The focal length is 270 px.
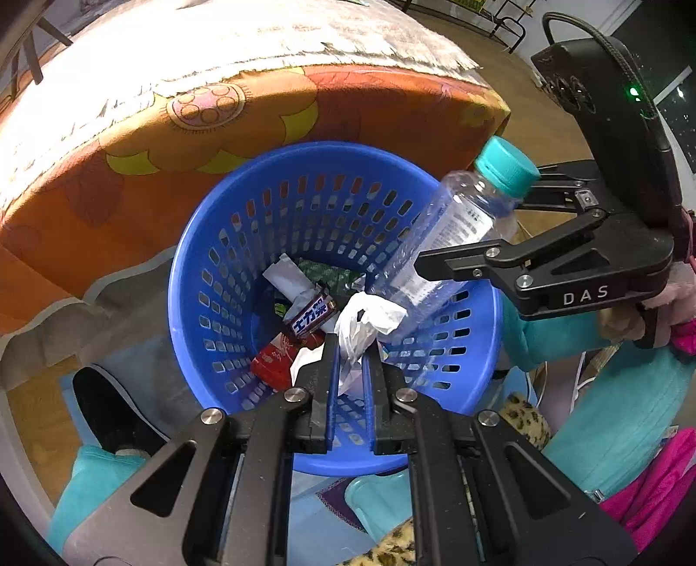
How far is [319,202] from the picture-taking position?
0.27 m

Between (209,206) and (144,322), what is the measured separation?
315 mm

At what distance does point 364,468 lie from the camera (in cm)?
13.6

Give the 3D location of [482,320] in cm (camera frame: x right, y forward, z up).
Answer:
(11.4, 20.8, -3.9)

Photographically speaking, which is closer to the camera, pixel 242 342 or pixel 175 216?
pixel 175 216

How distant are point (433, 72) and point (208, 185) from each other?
0.27 meters

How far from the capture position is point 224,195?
6.68 inches

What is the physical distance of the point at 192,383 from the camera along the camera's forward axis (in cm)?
12.8

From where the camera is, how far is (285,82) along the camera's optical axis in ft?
0.51

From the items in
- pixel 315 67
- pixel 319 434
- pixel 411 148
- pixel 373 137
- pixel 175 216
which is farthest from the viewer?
pixel 411 148

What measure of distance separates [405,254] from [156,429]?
0.45 m

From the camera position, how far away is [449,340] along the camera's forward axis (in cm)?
24.2

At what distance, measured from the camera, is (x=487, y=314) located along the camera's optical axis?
0.20m

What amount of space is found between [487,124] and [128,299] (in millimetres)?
604

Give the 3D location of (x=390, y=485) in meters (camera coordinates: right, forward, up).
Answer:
(0.064, 0.316, -0.324)

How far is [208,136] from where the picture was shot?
155 mm

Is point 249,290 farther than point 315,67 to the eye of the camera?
Yes

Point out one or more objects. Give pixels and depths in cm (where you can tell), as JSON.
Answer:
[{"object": "blue basket", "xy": [187, 278], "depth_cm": 15.2}, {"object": "teal cap", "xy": [506, 167], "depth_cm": 11.0}, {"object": "orange flowered cloth", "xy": [370, 109], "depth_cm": 20.3}, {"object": "crumpled white plastic wrapper", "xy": [368, 322], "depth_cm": 10.1}, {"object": "clear plastic bottle", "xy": [448, 230]}, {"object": "fringed beige cover", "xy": [260, 39]}]
